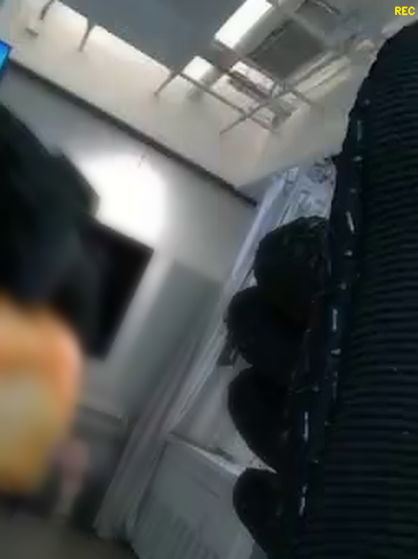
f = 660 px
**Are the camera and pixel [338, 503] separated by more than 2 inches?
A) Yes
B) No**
A

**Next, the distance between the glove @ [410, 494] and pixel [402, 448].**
0.2 inches.

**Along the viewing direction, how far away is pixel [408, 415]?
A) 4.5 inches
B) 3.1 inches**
B

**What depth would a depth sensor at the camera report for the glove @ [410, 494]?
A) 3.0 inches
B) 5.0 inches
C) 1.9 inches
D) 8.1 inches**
A

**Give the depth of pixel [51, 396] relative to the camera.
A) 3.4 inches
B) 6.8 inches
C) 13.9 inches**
B

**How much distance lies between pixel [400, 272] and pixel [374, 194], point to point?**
0.5 inches.

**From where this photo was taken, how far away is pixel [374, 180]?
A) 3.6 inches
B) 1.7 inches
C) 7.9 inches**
A

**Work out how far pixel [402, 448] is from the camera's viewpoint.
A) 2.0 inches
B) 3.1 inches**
B

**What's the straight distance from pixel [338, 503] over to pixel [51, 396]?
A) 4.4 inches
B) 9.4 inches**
A

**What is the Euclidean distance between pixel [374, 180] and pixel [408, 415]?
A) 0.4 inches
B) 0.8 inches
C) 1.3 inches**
C

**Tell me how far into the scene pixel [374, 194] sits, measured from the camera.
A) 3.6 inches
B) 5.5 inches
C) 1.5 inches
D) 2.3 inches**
A

